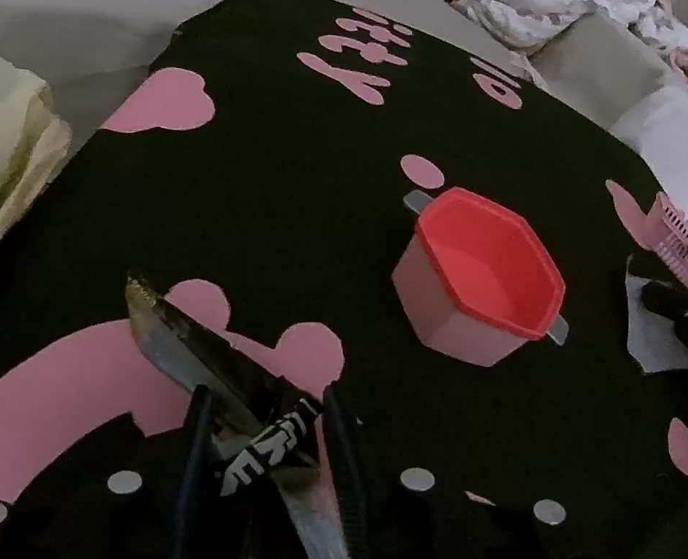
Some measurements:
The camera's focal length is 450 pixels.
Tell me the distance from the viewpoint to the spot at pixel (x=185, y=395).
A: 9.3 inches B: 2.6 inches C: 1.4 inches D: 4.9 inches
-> D
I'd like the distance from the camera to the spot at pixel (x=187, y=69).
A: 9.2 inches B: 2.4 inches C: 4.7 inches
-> A
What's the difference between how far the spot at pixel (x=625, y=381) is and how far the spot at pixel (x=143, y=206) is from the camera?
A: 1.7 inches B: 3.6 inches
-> A
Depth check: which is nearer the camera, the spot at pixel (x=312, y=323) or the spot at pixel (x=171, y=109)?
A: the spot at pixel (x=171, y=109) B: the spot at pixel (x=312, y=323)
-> B
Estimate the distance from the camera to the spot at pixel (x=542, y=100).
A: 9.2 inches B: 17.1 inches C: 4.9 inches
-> B
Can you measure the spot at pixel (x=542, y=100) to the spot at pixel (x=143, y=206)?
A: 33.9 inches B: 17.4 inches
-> B
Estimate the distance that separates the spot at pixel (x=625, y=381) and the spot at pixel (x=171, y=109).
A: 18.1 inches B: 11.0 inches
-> B
